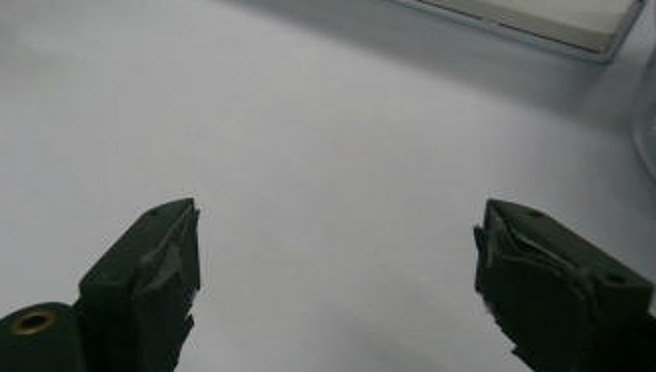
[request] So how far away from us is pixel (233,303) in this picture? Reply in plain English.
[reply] It's 0.165 meters away.
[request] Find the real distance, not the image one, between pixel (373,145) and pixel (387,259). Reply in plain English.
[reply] Somewhere around 0.059 meters.
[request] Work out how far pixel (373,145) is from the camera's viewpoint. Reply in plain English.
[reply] Close to 0.206 meters.
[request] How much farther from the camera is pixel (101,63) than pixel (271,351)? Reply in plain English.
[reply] Roughly 0.107 meters.
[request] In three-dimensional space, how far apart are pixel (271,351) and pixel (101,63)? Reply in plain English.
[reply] Around 0.208 meters, point to point.
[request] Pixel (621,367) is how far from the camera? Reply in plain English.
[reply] Maybe 0.070 meters.
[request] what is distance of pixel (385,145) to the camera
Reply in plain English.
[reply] That's 0.205 meters.
